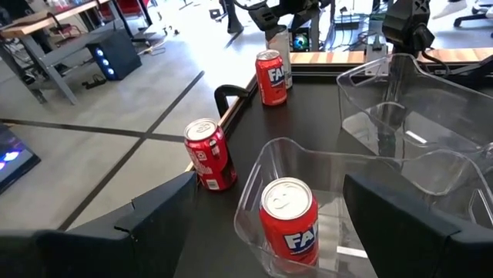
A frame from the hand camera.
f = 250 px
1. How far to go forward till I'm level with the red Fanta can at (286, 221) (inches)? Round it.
about 4 in
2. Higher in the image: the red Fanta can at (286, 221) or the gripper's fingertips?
the gripper's fingertips
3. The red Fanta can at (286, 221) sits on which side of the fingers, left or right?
right
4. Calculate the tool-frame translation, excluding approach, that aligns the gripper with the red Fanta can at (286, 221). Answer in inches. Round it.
right 1 in, down 4 in
